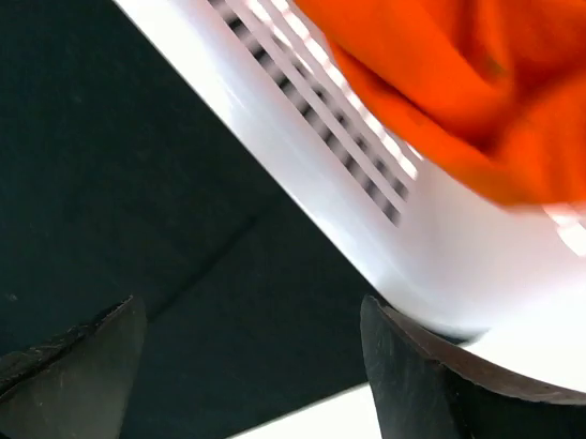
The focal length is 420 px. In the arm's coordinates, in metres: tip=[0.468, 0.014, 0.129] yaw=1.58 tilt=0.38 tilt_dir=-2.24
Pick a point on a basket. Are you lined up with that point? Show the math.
Basket: at (342, 161)
Spot straight below the gripper: (317, 174)
Offset right in the image ≈ 0.013 m
Offset up in the image ≈ 0.009 m
Image right, in the arm's axes = (cos(yaw), sin(yaw)) = (cos(1.58), sin(1.58)) = (-0.009, 1.000)
Image up, in the arm's axes = (-sin(yaw), cos(yaw)) = (-1.000, -0.009)
Move = offset right × image right + offset up × image up = 0.013 × (-0.009, 1.000) + 0.009 × (-1.000, -0.009) = (-0.009, 0.013) m
New position = tip + move = (0.468, 0.014) + (-0.009, 0.013) = (0.459, 0.027) m
Distance to move = √((-0.009)² + 0.013²) = 0.016 m
Lined up (within 0.02 m)? 0.016 < 0.02, so yes
